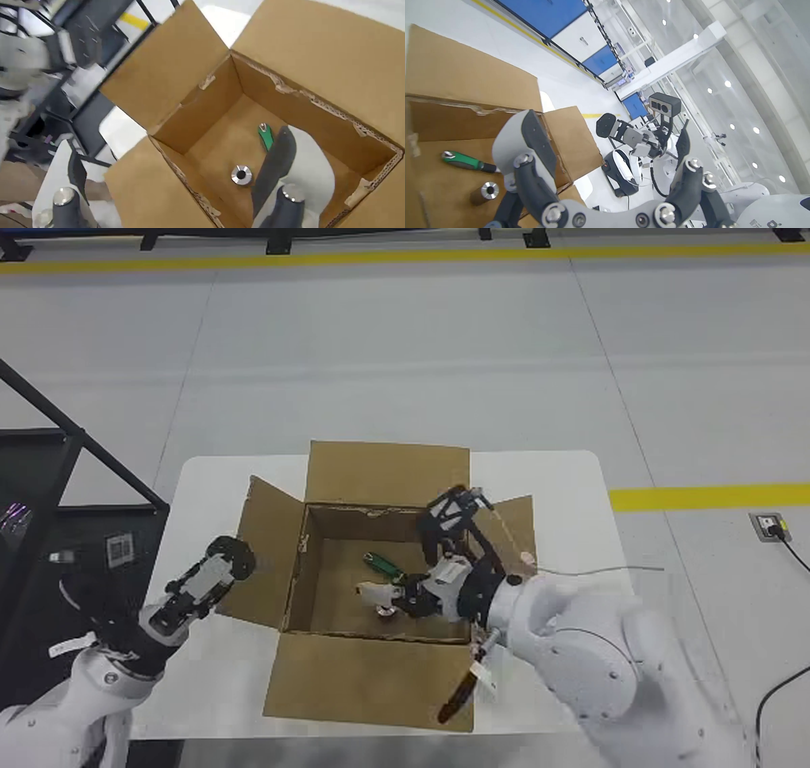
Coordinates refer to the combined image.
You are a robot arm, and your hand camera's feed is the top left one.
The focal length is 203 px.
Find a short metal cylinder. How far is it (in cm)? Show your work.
Pixel: (241, 175)
Opposite edges: (240, 185), (243, 165)
Apparent span = sqrt((243 - 240)^2 + (185 - 165)^2) = 20 px
Actual span ≈ 3.8 cm
Distance from the camera = focal length * actual span / apparent span = 203 * 3.8 / 20 = 38.6 cm
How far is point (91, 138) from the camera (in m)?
0.975
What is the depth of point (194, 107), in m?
0.430
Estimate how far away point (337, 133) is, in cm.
30.0
